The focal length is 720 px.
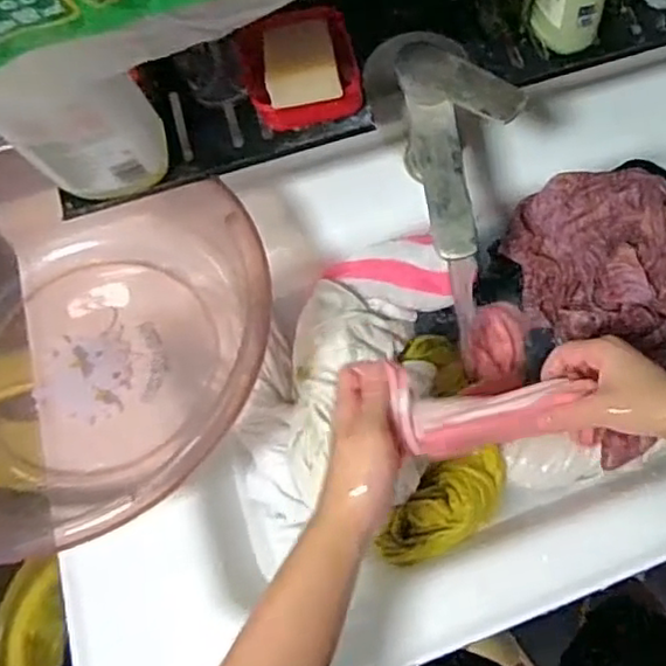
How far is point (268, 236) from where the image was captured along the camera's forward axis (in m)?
0.732

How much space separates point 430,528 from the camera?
0.653m

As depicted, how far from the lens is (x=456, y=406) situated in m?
0.522

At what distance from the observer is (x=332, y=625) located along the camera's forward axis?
0.469m

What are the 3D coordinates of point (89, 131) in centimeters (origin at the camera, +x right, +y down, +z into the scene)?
(-15.0, -13.5, 50.8)

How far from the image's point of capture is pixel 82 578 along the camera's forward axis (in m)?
0.676

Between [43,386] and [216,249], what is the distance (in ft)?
0.624

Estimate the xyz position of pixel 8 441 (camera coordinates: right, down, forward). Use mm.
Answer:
(-349, 115, 943)

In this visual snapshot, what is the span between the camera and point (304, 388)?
692 mm

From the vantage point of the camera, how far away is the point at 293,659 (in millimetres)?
446

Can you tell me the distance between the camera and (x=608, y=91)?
694mm

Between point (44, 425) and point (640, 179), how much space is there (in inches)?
23.62

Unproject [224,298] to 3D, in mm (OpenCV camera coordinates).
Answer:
(-91, -37, 720)

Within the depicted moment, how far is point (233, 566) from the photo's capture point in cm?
67.7
